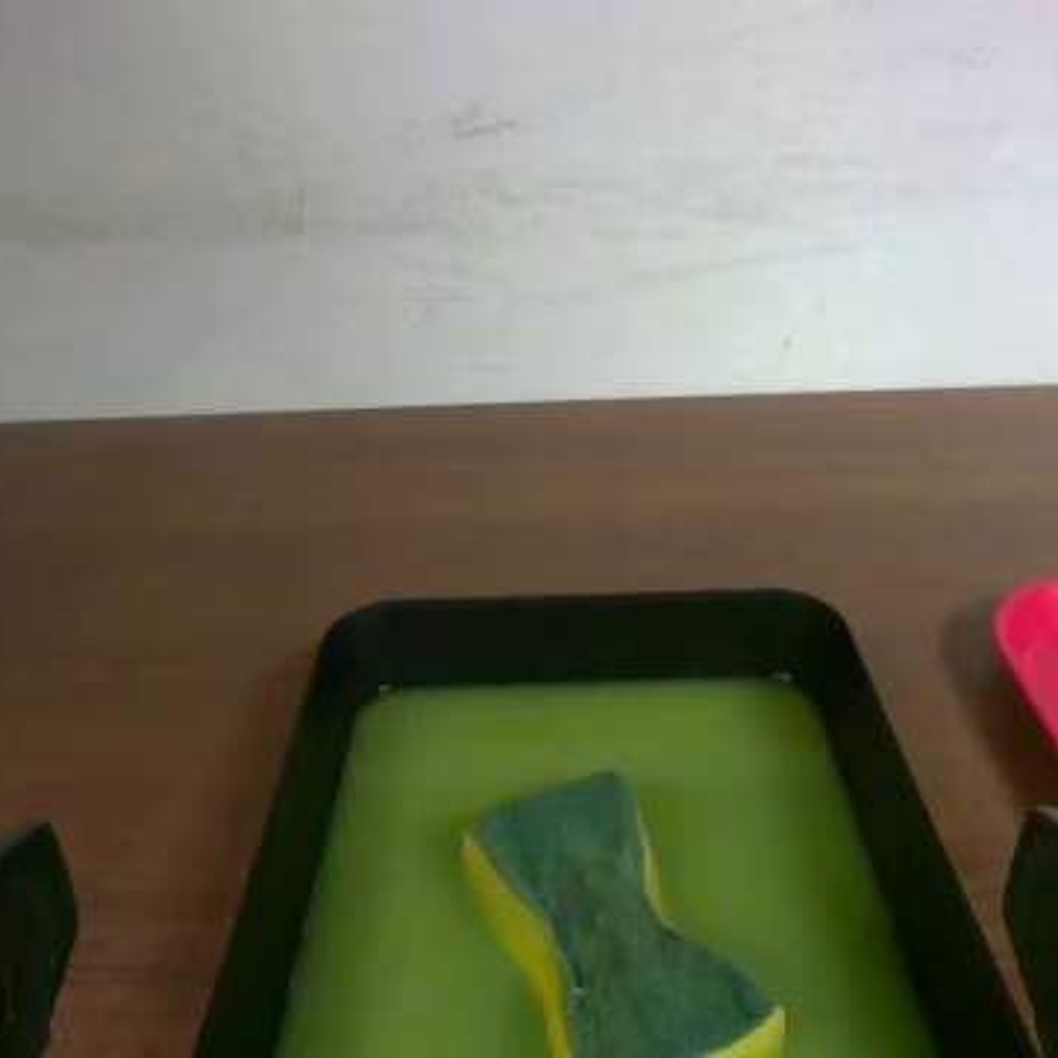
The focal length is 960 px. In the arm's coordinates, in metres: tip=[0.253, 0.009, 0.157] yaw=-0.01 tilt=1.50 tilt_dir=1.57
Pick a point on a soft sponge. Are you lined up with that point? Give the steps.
Soft sponge: pixel (645, 997)
Spot straight below the gripper: below the picture
Error right in the picture ≈ 0.019 m
Error up in the picture ≈ 0.077 m
Picture right, in the arm's axes = (cos(yaw), sin(yaw)) = (cos(-0.01), sin(-0.01)) = (1.000, -0.010)
Picture up, in the arm's axes = (-sin(yaw), cos(yaw)) = (0.010, 1.000)
Move = error right · picture right + error up · picture up = 0.019 · (1.000, -0.010) + 0.077 · (0.010, 1.000) = (0.020, 0.077) m
Target = tip + move = (0.253, 0.009) + (0.020, 0.077) = (0.273, 0.086) m
Distance to move = √(0.020² + 0.077²) = 0.080 m
Lined up (within 0.02 m)? 0.080 ≥ 0.02, so no
